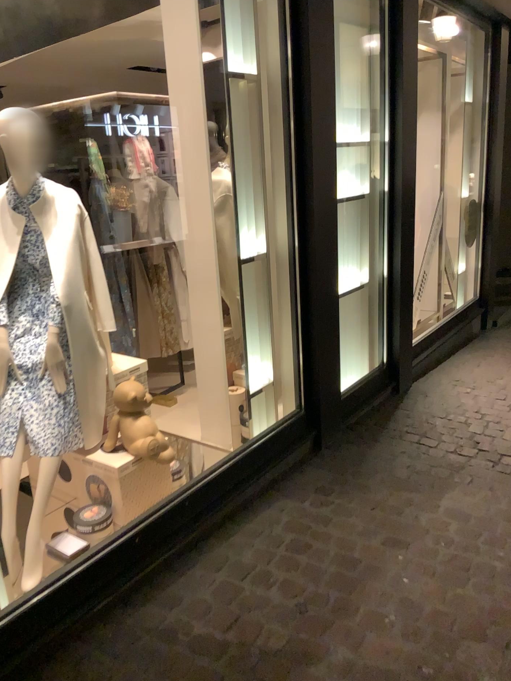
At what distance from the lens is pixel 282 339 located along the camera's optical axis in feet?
9.56

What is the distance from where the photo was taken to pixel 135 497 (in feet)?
8.29

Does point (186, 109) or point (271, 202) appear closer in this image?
point (271, 202)

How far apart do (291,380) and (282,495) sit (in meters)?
0.61

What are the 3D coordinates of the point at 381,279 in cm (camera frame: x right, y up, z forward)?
(80, 39, 370)

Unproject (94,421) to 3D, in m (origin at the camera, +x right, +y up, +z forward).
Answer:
(-0.71, -0.36, 2.57)

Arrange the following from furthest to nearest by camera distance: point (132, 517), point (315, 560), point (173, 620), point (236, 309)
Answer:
1. point (236, 309)
2. point (132, 517)
3. point (315, 560)
4. point (173, 620)

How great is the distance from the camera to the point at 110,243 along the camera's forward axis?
354cm

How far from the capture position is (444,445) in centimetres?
305

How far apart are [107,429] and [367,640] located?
1393mm

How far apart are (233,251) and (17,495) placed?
5.62ft

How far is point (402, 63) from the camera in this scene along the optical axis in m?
3.24

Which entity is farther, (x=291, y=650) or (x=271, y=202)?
(x=271, y=202)

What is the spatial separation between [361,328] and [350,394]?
42 cm

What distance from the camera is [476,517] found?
7.86 ft

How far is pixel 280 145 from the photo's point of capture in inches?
104

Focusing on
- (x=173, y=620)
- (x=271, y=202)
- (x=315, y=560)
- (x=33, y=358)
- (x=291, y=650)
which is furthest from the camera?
(x=271, y=202)

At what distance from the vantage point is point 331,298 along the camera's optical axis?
2.83m

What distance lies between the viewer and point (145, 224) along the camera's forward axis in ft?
12.4

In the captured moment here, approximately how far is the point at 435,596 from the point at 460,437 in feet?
4.40

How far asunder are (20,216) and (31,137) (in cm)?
32

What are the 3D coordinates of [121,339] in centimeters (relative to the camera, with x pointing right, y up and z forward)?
(-78, 1, 338)
